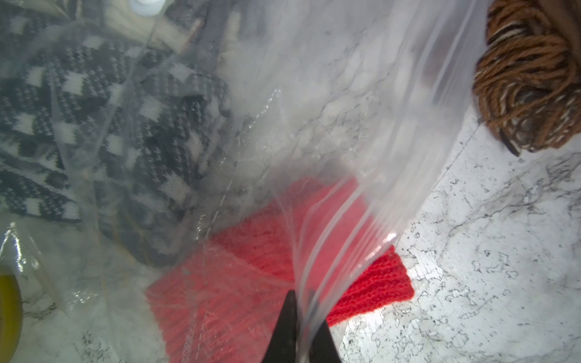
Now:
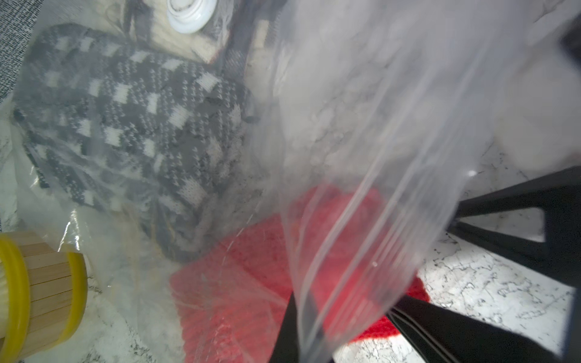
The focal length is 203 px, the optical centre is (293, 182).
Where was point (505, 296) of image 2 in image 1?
[448, 301]
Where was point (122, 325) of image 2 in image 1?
[72, 353]
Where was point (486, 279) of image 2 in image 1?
[434, 288]
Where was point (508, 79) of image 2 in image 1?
[457, 120]
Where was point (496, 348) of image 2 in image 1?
on the gripper
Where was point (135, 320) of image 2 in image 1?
[89, 346]
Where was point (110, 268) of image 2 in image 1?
[55, 290]
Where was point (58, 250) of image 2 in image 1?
out of view
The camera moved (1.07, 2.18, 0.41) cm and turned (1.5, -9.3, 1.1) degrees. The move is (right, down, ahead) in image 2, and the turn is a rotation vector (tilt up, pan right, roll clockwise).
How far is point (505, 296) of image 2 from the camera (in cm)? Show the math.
In image 1: (448, 301)
Lens distortion: small, but non-square pixels can throw off triangulation
Depth by eye ≈ 14.9 cm
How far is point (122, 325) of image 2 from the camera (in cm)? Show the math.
In image 1: (72, 353)
Lens distortion: small, but non-square pixels can throw off triangulation
Depth by eye ≈ 26.0 cm
